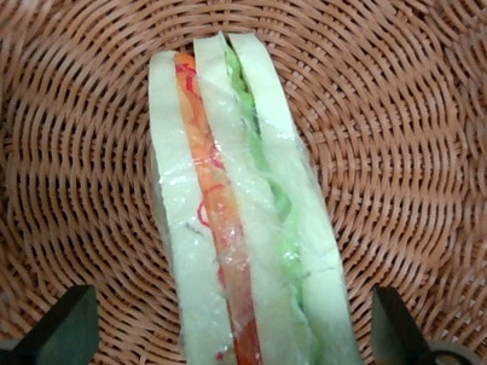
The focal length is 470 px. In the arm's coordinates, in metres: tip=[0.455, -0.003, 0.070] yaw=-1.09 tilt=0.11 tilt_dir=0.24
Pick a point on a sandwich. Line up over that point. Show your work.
Sandwich: at (247, 260)
Where the gripper would land: (237, 295)
Gap right in the picture ≈ 0.004 m
Gap up in the picture ≈ 0.023 m
Picture right, in the arm's axes = (cos(yaw), sin(yaw)) = (cos(-1.09), sin(-1.09)) = (0.462, -0.887)
Picture up, in the arm's axes = (-sin(yaw), cos(yaw)) = (0.887, 0.462)
Move = gap right × picture right + gap up × picture up = 0.004 × (0.462, -0.887) + 0.023 × (0.887, 0.462) = (0.022, 0.007) m
Goal = tip + move = (0.455, -0.003) + (0.022, 0.007) = (0.477, 0.004) m
Length of the move = √(0.022² + 0.007²) = 0.023 m
Lined up before moving (within 0.02 m)? 0.023 ≥ 0.02, so no
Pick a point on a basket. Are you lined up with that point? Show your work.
Basket: at (463, 92)
Where the gripper would land: (237, 295)
Gap right in the picture ≈ 0.102 m
Gap up in the picture ≈ 0.073 m
Picture right, in the arm's axes = (cos(yaw), sin(yaw)) = (cos(-1.09), sin(-1.09)) = (0.462, -0.887)
Picture up, in the arm's axes = (-sin(yaw), cos(yaw)) = (0.887, 0.462)
Move = gap right × picture right + gap up × picture up = 0.102 × (0.462, -0.887) + 0.073 × (0.887, 0.462) = (0.112, -0.057) m
Goal = tip + move = (0.455, -0.003) + (0.112, -0.057) = (0.567, -0.060) m
Length of the move = √(0.112² + (-0.057)²) = 0.126 m
Lined up (within 0.02 m)? 0.126 ≥ 0.02, so no
